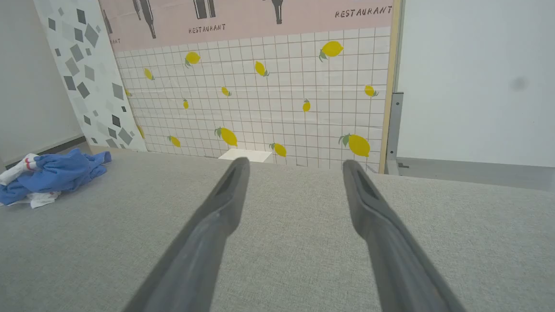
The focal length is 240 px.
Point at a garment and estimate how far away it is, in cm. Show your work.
Location: (67, 171)
Edges: (47, 154), (55, 191)
Apparent span = √((55 - 47)² + (191 - 154)²) = 38 px
Real span ≈ 6.6 cm
Depth = focal length × real span / apparent span = 240 × 6.6 / 38 = 41.7 cm
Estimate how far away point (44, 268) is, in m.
0.273
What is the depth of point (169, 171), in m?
0.481
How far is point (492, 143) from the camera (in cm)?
89.0
